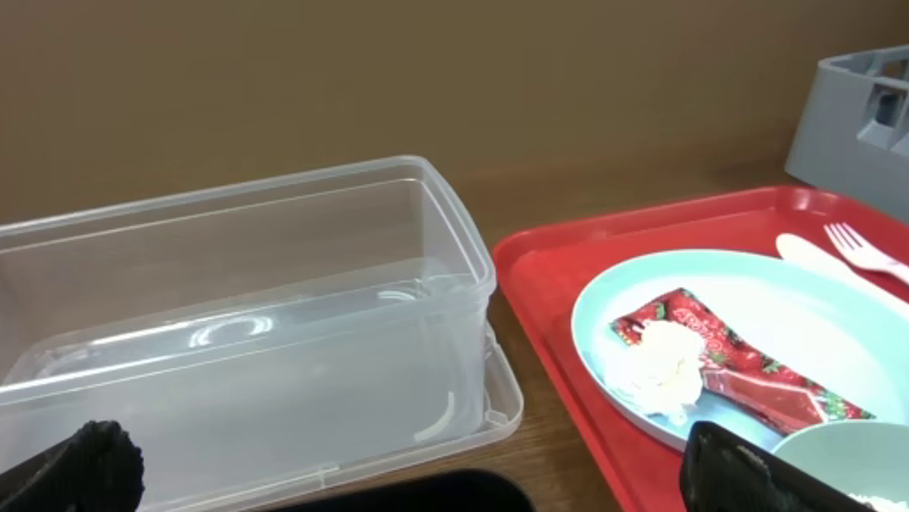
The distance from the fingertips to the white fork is 44.2 cm.
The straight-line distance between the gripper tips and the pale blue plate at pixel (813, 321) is 35.7 cm.
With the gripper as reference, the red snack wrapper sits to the right.
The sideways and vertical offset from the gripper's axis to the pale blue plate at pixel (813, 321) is 25.0 cm to the right and 12.1 cm down.
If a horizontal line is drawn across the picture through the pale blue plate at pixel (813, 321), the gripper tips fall below it.
